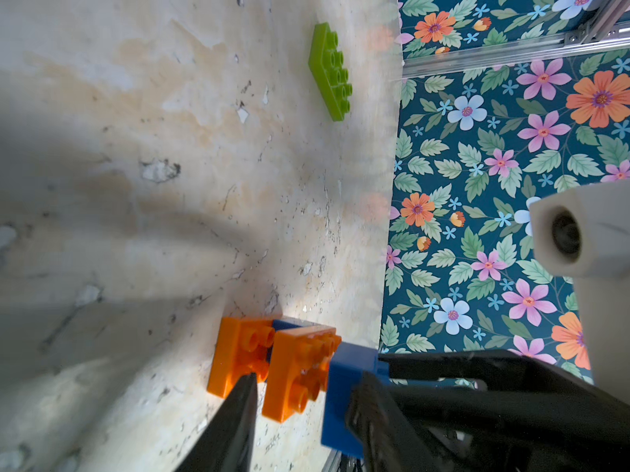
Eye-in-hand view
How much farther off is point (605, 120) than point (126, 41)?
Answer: 52.6 cm
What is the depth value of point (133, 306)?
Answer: 8.4 cm
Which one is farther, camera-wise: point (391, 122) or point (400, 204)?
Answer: point (400, 204)
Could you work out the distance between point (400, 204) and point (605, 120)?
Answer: 46.5 cm
